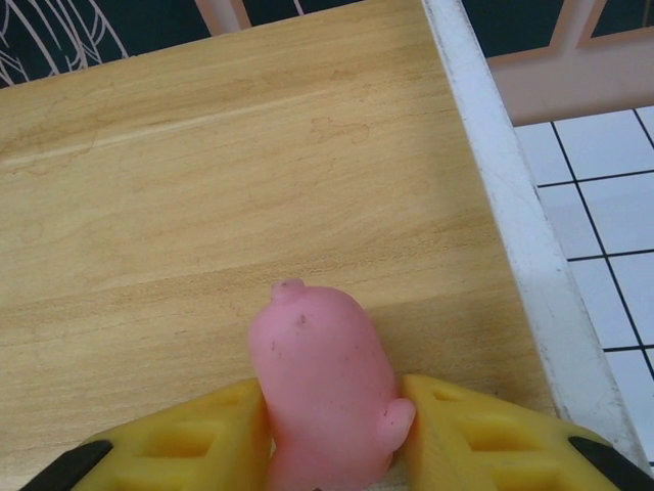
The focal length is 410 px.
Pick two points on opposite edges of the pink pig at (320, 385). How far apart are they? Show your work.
Actual size: about 2.8 cm
Opposite edges: (263, 393), (395, 375)
Size in the image = sqrt((395 - 263)^2 + (393 - 375)^2) = 133 px
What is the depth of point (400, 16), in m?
0.171
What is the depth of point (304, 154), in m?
0.147
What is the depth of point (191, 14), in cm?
38.7
